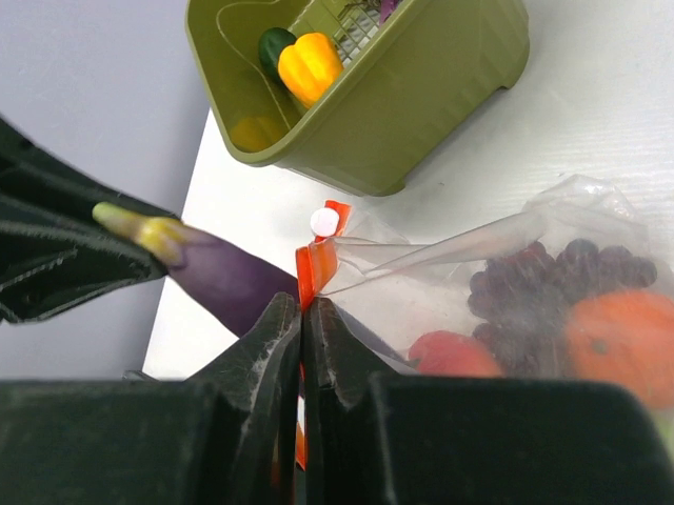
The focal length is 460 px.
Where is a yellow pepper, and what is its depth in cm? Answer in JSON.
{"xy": [309, 67], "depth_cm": 50.4}
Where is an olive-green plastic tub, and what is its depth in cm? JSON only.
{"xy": [430, 63], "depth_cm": 34.7}
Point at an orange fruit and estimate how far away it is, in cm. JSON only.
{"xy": [637, 349], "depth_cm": 30.0}
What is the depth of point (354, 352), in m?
0.097
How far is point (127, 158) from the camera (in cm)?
78.9
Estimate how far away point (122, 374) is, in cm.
81.9
